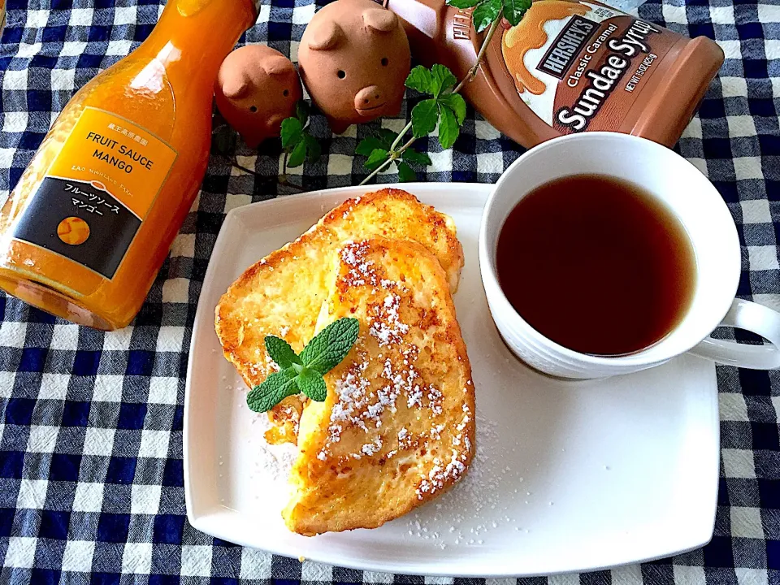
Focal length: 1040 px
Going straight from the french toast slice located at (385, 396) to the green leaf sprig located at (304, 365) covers three centimetres.
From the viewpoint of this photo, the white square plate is forty-five centimetres away.
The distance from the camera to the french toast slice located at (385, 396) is forty-one centimetres.
